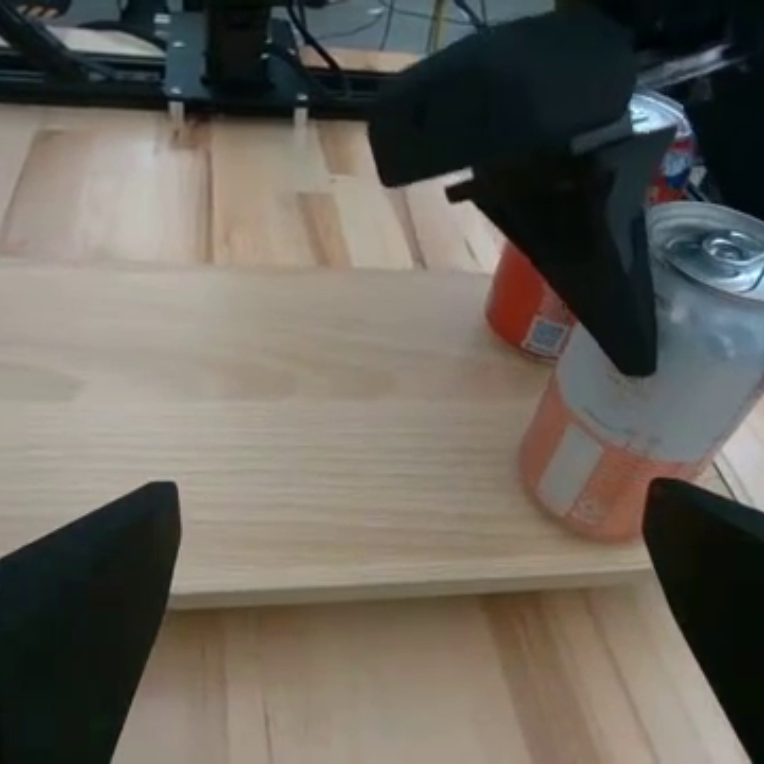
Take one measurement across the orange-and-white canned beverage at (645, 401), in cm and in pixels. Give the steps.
Real span ≈ 13.5 cm
Opposite edges: (567, 524), (760, 224)
Span in pixels = √((760 − 567)² + (524 − 224)²) = 357 px
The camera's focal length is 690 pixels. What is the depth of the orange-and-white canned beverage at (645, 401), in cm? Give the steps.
Distance from the camera = focal length × real span / span in pixels = 690 × 13.5 / 357 = 26.1 cm
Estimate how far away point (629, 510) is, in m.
0.278
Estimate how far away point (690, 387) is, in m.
0.229
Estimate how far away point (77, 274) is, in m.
0.361
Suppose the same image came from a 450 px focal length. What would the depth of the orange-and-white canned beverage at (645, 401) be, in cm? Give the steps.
Distance from the camera = focal length × real span / span in pixels = 450 × 13.5 / 357 = 17.0 cm
